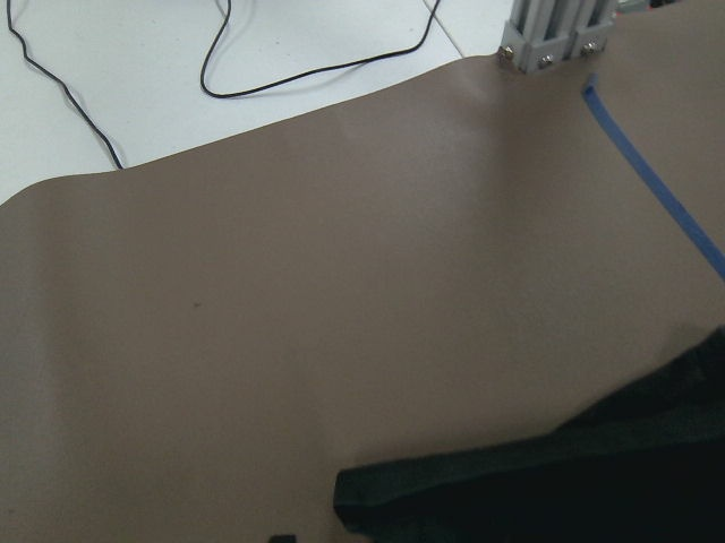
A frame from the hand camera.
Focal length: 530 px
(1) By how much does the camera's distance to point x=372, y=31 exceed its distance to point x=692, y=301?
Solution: 28.4 cm
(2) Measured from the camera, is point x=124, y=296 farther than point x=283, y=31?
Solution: no
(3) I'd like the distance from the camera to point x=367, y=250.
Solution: 30.4 cm
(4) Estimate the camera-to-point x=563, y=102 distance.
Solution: 34.8 cm
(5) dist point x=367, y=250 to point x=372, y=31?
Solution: 35.4 cm
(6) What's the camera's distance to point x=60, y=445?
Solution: 26.2 cm
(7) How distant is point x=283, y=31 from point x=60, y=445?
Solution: 46.8 cm
